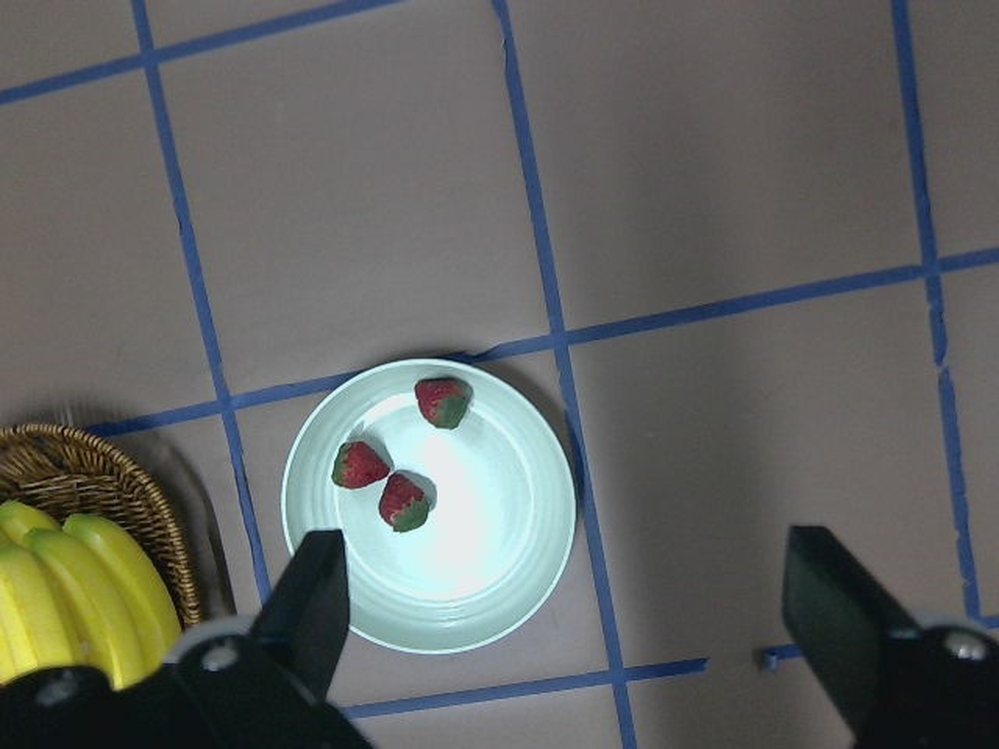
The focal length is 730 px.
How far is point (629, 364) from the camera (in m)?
0.481
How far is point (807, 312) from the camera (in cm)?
46.8
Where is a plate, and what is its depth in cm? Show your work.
Position in the image: (448, 585)
Edges: (340, 387), (524, 620)
Apparent size = sqrt((524 - 340)^2 + (620 - 387)^2) = 297 px
True size ≈ 19.7 cm
Distance = focal length * true size / apparent size = 730 * 19.7 / 297 = 48.4 cm
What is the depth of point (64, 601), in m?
0.438
